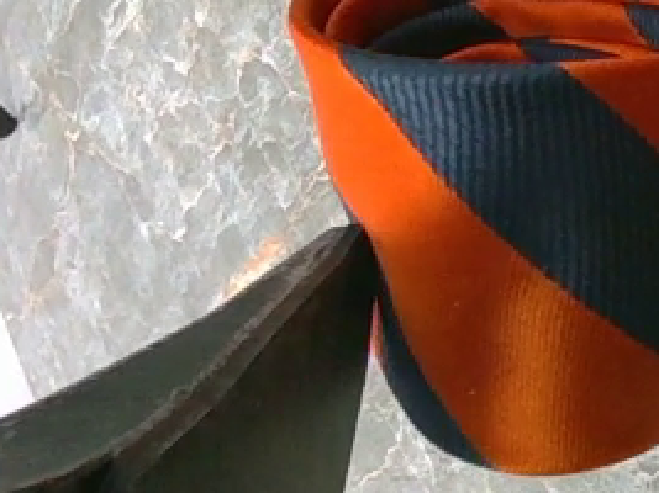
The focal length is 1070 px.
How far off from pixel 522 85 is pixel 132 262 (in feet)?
0.952

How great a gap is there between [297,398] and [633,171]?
0.045m

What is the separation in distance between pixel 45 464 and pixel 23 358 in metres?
0.479

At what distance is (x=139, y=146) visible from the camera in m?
0.355

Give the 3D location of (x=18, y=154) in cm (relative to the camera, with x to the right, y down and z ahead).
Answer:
(-11.6, -3.8, 45.4)

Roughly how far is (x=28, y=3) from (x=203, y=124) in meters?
0.116

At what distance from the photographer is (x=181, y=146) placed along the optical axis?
330mm

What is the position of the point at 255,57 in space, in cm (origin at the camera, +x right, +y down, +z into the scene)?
(-1.8, -4.8, 27.8)

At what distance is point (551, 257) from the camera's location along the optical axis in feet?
0.413

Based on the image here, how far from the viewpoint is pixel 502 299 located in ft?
0.428

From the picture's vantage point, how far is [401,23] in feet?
0.525

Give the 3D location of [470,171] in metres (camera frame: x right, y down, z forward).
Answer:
(0.016, -0.009, 0.123)

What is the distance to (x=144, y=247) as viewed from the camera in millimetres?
381

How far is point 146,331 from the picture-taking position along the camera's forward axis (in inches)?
15.97

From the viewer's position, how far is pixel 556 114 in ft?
0.387

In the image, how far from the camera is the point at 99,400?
0.319 feet
